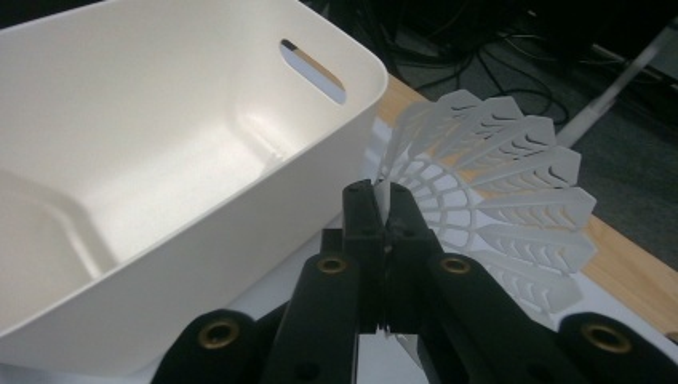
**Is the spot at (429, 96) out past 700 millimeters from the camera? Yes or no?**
yes

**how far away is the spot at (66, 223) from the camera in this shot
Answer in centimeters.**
29.3 centimeters

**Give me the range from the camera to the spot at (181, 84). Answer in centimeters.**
31.4 centimeters

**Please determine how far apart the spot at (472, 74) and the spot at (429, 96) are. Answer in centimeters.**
28.1 centimeters

